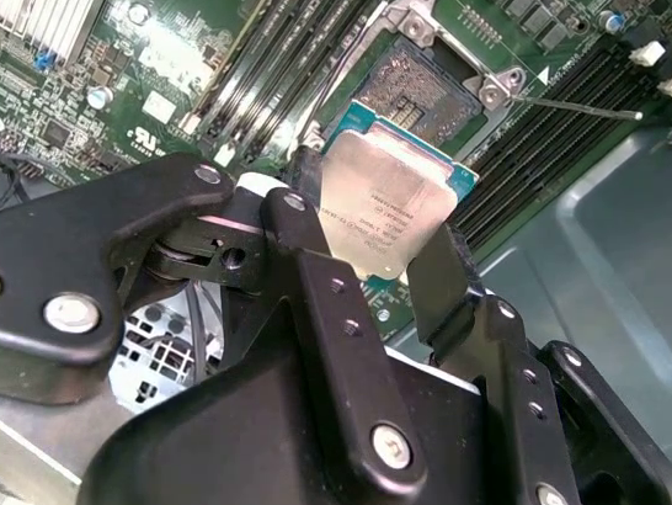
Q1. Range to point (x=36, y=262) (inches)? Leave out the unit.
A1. 2.6

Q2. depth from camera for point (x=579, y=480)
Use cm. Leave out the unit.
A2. 10.0

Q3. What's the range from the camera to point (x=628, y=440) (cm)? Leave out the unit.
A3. 9.5

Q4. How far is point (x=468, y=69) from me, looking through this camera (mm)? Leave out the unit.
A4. 216

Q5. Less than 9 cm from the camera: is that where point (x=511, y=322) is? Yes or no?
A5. no

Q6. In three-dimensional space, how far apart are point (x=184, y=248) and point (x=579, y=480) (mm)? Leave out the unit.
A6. 94

